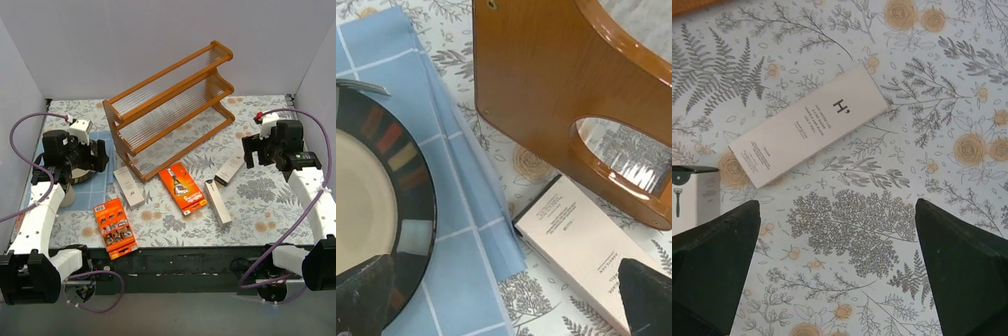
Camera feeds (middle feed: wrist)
Figure out whether the white box @ (585, 240) lies left or right of the hand. Right
Figure out whether the blue checked cloth @ (449, 305) lies left or right of the hand. Left
What forward distance along the approach axis separates the fingertips from the blue checked cloth @ (449, 305), in m? 0.065 m
Determine the axial distance between the fingertips and the white box @ (585, 240). Use m. 0.098 m
